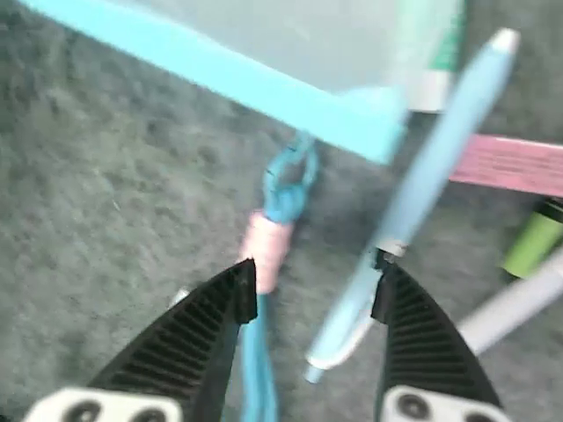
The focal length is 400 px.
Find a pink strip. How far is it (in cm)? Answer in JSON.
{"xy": [510, 162], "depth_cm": 12.9}
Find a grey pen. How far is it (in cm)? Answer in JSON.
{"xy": [519, 300], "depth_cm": 15.3}
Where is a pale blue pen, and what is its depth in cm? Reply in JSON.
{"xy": [440, 149], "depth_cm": 12.5}
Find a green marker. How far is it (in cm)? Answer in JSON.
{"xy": [532, 238], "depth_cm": 15.0}
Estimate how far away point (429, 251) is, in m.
0.156
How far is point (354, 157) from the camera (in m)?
0.144
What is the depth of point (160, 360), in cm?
8.6
